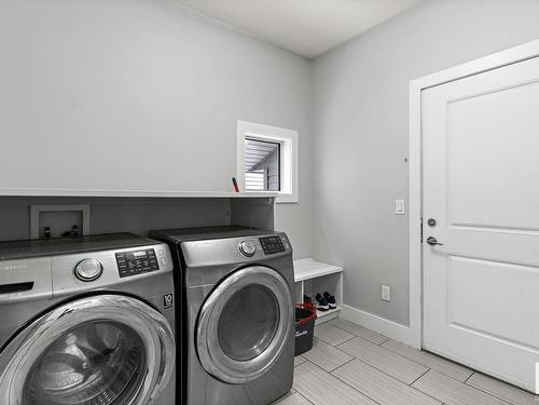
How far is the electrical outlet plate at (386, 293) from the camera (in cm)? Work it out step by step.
Edges: (385, 285), (385, 301)
Real size across the line of sight ≈ 12.9 cm
Size in pixels = 301 − 285 = 16 px
Focal length ≈ 290 px
Distance = focal length × real size / size in pixels = 290 × 12.9 / 16 = 233.8 cm
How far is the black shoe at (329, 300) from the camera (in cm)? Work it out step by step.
Edges: (326, 291), (334, 309)
Real size across the line of sight ≈ 17.9 cm
Size in pixels = √((334 − 326)² + (309 − 291)²) = 20 px
Distance = focal length × real size / size in pixels = 290 × 17.9 / 20 = 259.6 cm
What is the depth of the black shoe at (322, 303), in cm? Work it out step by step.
Edges: (319, 293), (323, 311)
Real size across the line of sight ≈ 16.8 cm
Size in pixels = √((323 − 319)² + (311 − 293)²) = 18 px
Distance = focal length × real size / size in pixels = 290 × 16.8 / 18 = 270.7 cm
